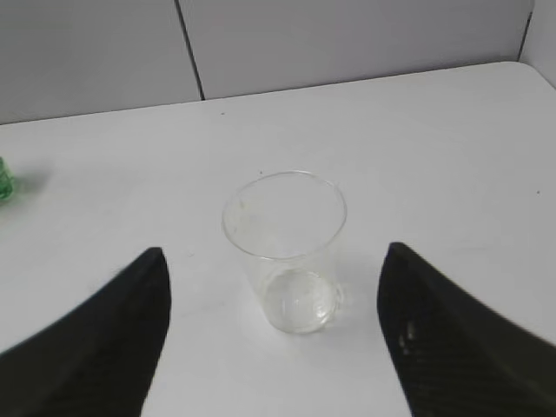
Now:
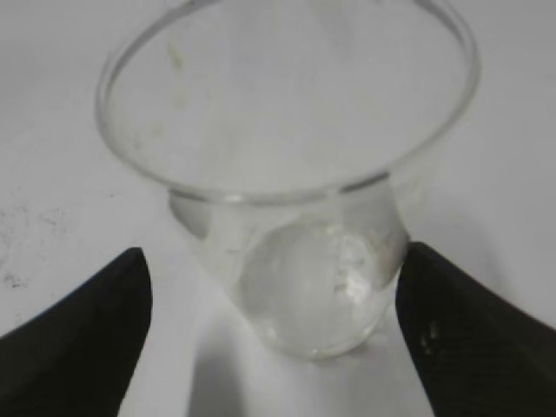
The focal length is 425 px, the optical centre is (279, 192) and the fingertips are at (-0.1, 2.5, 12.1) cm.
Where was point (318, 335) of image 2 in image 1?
[301, 322]
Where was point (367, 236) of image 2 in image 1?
[323, 275]
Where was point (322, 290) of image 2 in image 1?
[304, 301]
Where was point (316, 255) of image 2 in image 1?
[299, 286]
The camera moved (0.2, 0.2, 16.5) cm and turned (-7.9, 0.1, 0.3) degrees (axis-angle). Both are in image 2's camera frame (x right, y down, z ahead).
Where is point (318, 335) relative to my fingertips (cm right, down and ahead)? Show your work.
Match in image 1: (301, 322)
Lens distortion: small
Without the rotation = (301, 322) rotated by (7.9, -0.1, -0.3) degrees = (300, 260)
Disparity in y = 260 - 335 = -75 px
Pixels from centre = 260 - 192 = 68 px
Depth = (focal length × move down - pixels from centre × move ahead) / disparity = (425 × 0.2 - 68 × 16.5) / (-75) = (85 - 1122) / (-75) = -1037 / (-75) = 13.8 cm
Right of the camera = (x - centre x) × depth / focal length = (318 - 279) × 13.8 / 425 = 1.3 cm
Down from the camera = (y - centre y) × depth / focal length = (335 - 192) × 13.8 / 425 = 4.6 cm
Offset = (right, down, depth) - fingertips = (1.3, 4.6, 13.8) - (-0.1, 2.5, 12.1) = (1.4, 2.1, 1.7) cm
Is that point where the fingertips would close? no
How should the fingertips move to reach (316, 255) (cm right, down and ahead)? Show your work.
Match in image 1: (299, 286)
Lens distortion: small
Without the rotation = (299, 286) rotated by (7.9, -0.1, -0.3) degrees = (298, 226)
Disparity in y = 226 - 255 = -29 px
Pixels from centre = 226 - 192 = 34 px
Depth = (focal length × move down - pixels from centre × move ahead) / disparity = (425 × 0.2 - 34 × 16.5) / (-29) = (85 - 561) / (-29) = -476 / (-29) = 16.4 cm
Right of the camera = (x - centre x) × depth / focal length = (316 - 279) × 16.4 / 425 = 1.4 cm
Down from the camera = (y - centre y) × depth / focal length = (255 - 192) × 16.4 / 425 = 2.4 cm
Offset = (right, down, depth) - fingertips = (1.4, 2.4, 16.4) - (-0.1, 2.5, 12.1) = (1.5, -0.1, 4.3) cm
Is that point where the fingertips would close? no
